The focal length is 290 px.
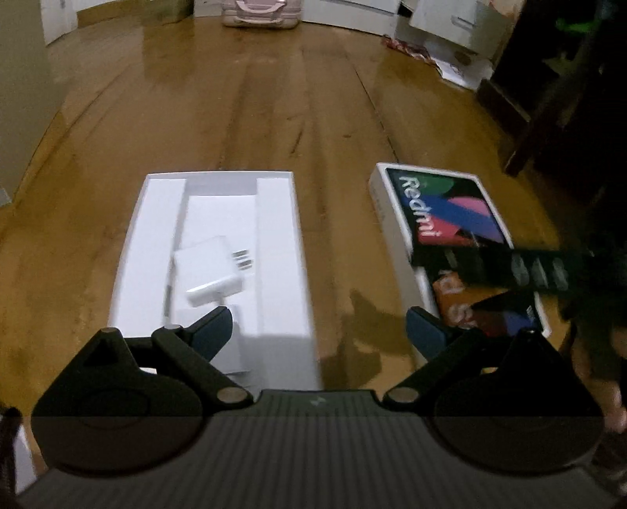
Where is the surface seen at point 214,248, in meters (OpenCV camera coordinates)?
(-0.094, 0.004, 0.259)

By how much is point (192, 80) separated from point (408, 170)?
47.5cm

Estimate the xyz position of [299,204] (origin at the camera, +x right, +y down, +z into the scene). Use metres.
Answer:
(-0.021, -0.048, 0.351)

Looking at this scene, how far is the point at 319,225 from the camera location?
1.109 ft

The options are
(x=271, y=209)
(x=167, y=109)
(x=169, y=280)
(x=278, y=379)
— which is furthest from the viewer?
(x=167, y=109)

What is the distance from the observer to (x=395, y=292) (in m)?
0.304

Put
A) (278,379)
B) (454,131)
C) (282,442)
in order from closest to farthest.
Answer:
(282,442) → (278,379) → (454,131)

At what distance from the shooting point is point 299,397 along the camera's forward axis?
0.061 m

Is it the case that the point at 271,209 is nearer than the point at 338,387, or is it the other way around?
the point at 338,387

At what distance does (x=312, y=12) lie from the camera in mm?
893

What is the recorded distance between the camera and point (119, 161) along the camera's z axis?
1.126 ft

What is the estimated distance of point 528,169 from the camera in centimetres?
56.4

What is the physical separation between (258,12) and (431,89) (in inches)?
23.51

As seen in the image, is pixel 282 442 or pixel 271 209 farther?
pixel 271 209

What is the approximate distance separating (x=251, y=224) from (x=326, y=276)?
0.327ft

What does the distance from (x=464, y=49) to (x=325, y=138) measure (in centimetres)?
113.7

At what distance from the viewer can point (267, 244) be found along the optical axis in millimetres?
273

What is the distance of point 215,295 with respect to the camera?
0.250m

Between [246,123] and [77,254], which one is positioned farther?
[246,123]

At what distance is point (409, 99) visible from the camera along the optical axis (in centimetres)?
61.8

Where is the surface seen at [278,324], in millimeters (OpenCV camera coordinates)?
(-31, 65, 230)

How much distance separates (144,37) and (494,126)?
45.91 inches

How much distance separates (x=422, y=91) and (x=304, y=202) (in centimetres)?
57.2
